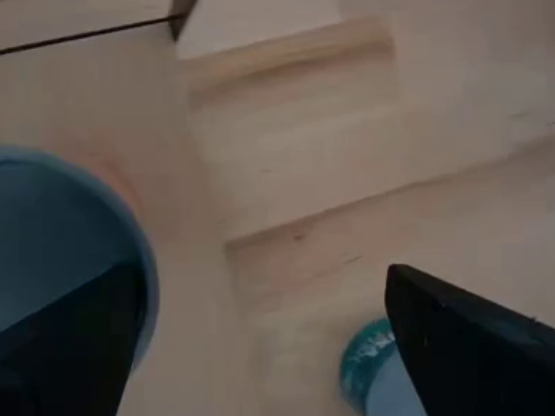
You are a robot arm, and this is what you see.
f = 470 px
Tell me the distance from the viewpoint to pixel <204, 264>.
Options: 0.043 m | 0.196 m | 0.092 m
0.196 m

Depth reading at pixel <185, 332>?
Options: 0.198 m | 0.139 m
0.198 m

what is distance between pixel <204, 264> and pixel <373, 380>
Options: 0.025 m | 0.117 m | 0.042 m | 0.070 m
0.117 m

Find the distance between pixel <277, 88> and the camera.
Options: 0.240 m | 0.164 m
0.240 m

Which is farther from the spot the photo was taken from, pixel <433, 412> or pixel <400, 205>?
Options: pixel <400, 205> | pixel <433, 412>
pixel <400, 205>

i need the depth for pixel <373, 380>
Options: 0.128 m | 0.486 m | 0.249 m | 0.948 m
0.249 m

